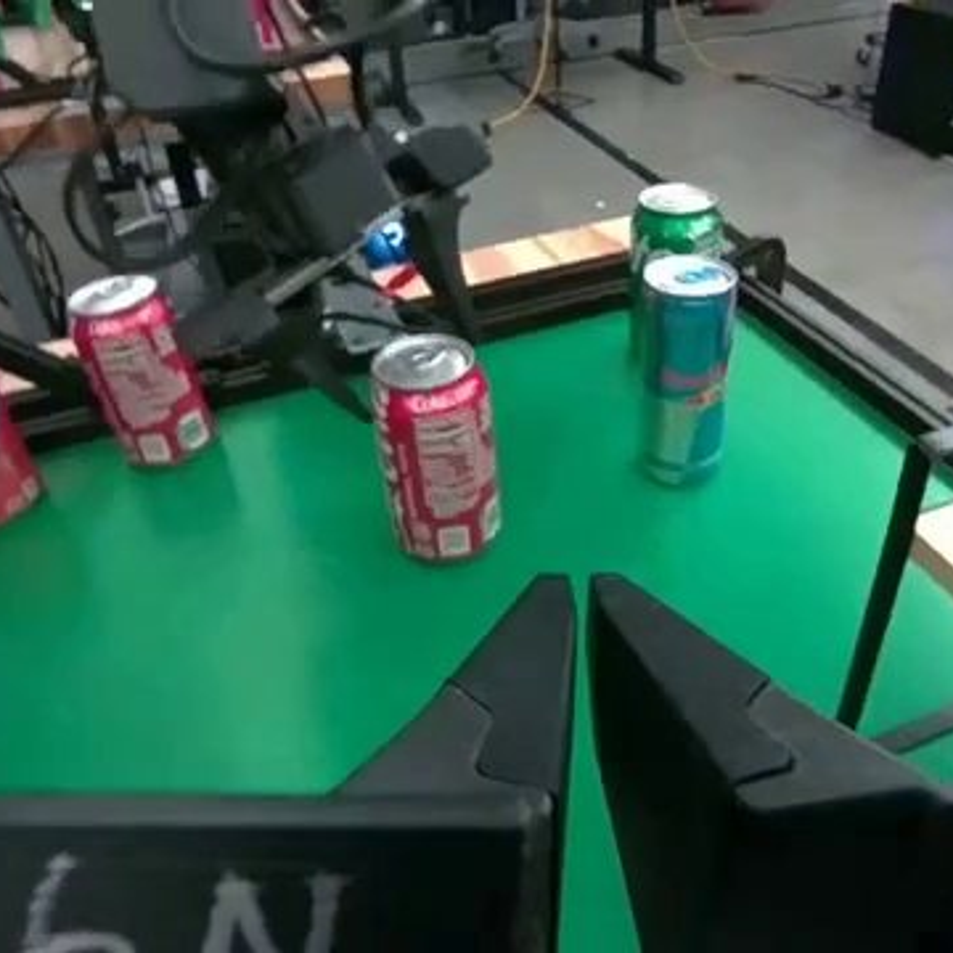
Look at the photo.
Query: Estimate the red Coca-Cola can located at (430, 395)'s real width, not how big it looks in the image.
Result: 61 mm
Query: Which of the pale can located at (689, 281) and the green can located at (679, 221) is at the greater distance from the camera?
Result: The green can
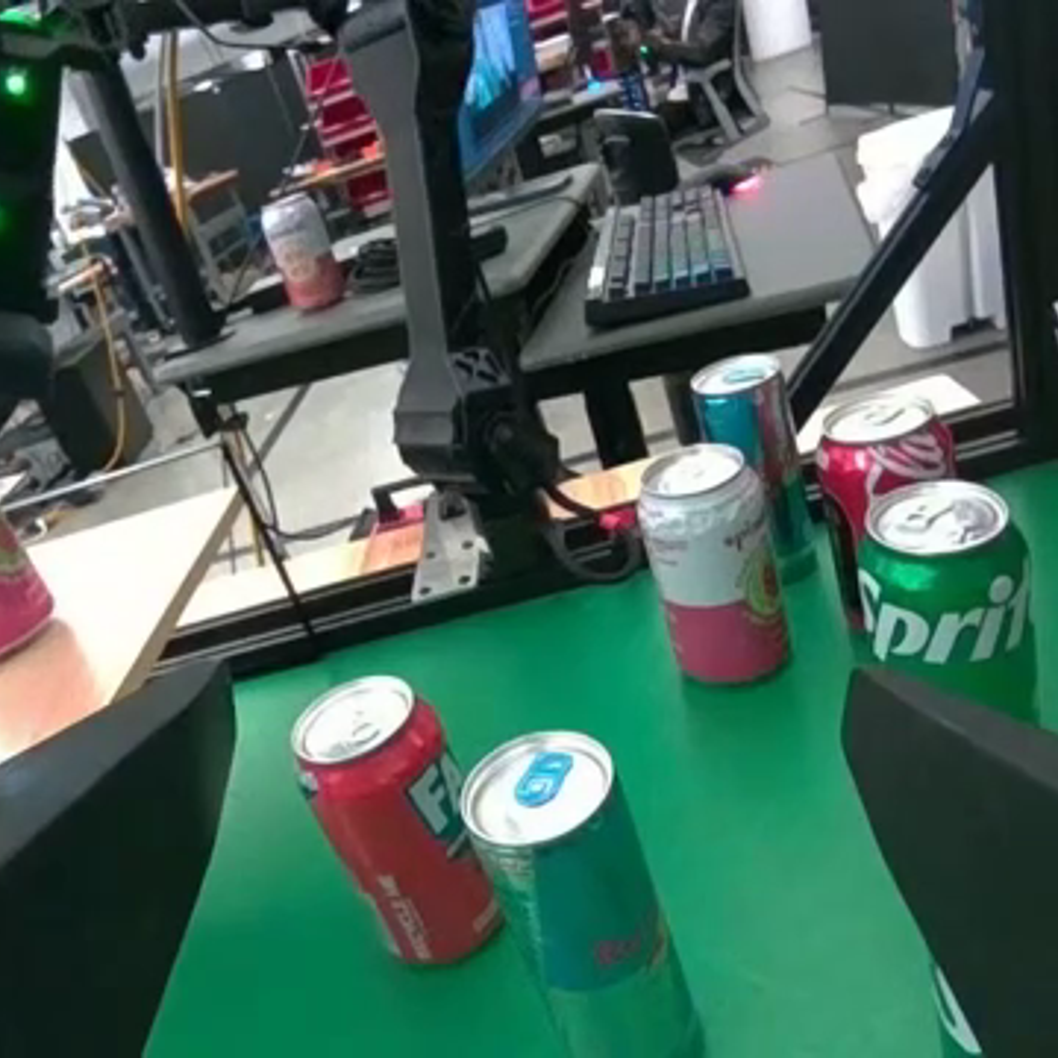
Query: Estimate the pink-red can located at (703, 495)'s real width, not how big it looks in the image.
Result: 61 mm
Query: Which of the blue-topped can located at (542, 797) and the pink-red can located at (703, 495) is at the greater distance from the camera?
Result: The pink-red can
